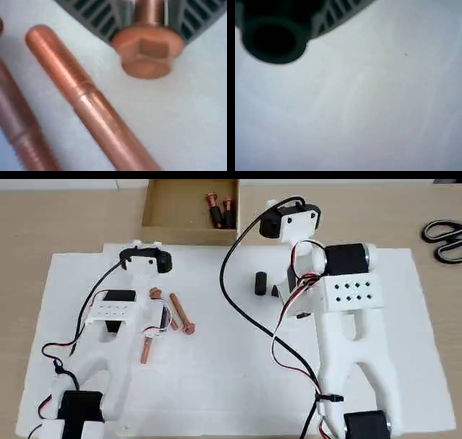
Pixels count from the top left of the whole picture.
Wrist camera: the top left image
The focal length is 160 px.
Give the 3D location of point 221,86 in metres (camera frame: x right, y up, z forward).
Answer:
(0.079, -0.002, 0.114)

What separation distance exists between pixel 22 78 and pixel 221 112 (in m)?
0.15

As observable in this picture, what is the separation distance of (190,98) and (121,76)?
0.174ft

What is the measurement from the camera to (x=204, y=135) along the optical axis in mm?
130

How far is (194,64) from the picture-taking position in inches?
4.29

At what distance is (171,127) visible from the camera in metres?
0.13

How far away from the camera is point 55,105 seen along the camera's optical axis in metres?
0.12

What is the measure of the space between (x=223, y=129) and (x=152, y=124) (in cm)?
5.6

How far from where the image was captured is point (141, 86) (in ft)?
0.38

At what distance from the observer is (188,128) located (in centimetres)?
12.8

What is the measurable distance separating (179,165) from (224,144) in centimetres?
4.1

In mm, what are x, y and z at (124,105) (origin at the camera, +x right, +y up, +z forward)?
(11, -16, 121)

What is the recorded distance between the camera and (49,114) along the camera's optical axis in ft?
0.41

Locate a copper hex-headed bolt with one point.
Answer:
(147, 50)

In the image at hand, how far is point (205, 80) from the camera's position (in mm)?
113
